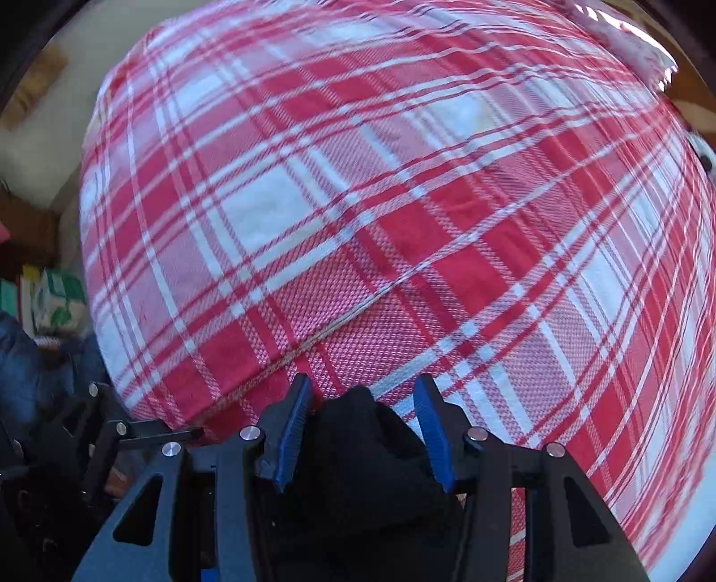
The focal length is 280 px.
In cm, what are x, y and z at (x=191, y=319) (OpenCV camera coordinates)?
(-9.9, 0.7, 13.8)

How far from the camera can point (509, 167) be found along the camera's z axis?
154mm

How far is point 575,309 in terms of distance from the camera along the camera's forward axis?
0.135 meters

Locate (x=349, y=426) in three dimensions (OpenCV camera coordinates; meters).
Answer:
(-0.006, 0.057, 0.123)

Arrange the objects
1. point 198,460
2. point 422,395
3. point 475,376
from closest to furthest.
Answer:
1. point 198,460
2. point 422,395
3. point 475,376

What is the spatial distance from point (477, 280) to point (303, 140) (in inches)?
5.43

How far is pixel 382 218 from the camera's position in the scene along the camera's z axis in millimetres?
143

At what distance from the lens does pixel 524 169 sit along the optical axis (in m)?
0.155

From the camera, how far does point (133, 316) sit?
0.449 ft

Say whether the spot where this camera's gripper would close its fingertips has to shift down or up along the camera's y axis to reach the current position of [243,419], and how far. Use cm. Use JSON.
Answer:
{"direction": "down", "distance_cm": 2.5}

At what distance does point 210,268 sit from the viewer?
0.142 metres

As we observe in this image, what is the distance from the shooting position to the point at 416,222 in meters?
0.142

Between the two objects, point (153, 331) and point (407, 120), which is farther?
point (407, 120)

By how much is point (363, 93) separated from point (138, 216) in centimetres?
19.0

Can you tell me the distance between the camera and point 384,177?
0.493ft

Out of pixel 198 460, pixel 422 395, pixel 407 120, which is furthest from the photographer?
pixel 407 120

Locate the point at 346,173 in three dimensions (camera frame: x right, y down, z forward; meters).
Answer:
(-0.009, -0.080, 0.150)

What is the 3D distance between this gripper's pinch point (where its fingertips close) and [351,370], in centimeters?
1.0

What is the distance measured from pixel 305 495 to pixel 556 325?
6.46 inches

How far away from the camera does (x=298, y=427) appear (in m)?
0.093

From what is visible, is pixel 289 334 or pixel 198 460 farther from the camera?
pixel 289 334

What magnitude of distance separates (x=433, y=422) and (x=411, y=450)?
38 millimetres

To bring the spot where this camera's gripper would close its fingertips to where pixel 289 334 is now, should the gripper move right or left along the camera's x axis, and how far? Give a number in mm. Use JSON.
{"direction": "left", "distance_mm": 38}

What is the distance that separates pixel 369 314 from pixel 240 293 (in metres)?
0.071

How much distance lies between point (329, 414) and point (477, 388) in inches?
3.08

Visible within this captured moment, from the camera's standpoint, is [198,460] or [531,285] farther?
[531,285]

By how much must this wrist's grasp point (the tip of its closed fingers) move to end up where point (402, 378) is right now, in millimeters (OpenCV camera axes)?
(19, -1, 6)
